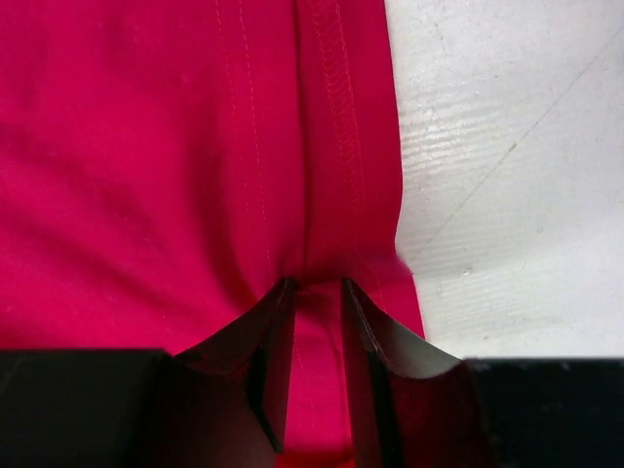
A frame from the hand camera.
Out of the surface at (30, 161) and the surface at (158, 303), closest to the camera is the surface at (30, 161).
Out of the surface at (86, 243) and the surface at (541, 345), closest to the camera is the surface at (86, 243).
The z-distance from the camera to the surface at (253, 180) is one hundred twenty-seven millimetres.
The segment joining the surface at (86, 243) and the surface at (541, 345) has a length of one hundred ninety-two millimetres.
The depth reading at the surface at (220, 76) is one hundred eleven millimetres.
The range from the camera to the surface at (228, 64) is one hundred ten millimetres.
